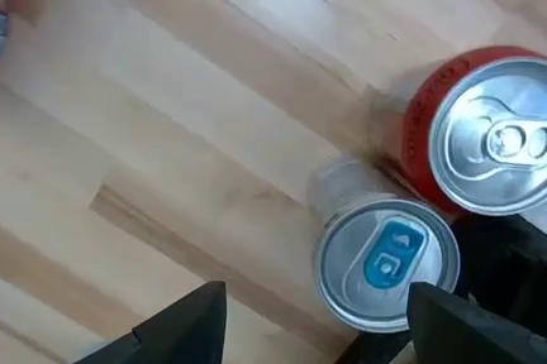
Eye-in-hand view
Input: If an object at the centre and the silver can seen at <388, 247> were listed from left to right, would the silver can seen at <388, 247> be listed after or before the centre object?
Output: After.
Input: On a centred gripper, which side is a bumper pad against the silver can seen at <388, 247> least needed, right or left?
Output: Left.
